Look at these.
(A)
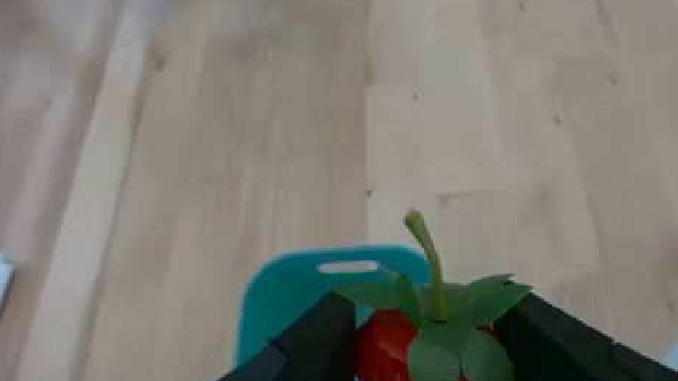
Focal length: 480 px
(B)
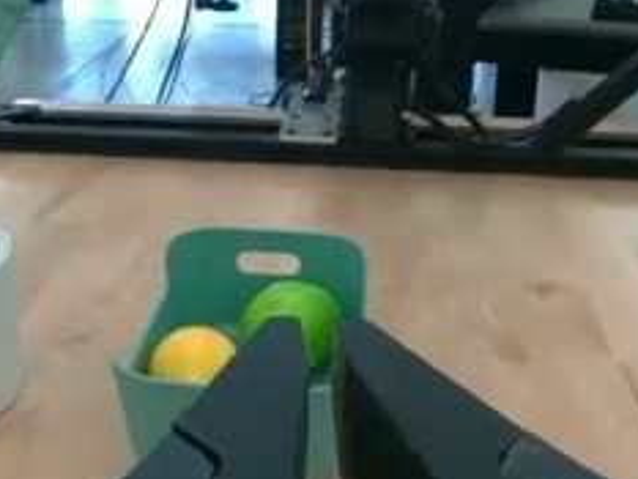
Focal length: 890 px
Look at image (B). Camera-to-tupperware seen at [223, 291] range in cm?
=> It's 45.2 centimeters away.
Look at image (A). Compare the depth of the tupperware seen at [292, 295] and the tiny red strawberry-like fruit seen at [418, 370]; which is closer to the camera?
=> The tiny red strawberry-like fruit is closest.
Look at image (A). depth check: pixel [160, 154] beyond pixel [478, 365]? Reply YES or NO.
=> YES
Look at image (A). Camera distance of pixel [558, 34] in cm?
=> Maybe 34.9 centimeters.
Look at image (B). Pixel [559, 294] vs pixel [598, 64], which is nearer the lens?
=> Going with pixel [559, 294].
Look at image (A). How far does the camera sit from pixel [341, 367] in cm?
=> Roughly 7.6 centimeters from the viewpoint.
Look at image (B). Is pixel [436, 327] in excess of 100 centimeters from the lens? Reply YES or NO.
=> NO
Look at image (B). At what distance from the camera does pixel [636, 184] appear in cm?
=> 74.4 centimeters or so.
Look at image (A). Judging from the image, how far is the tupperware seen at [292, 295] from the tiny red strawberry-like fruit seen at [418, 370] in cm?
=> ~18.5 centimeters
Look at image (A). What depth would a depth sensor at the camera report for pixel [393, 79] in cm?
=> 36.4 centimeters from the camera.
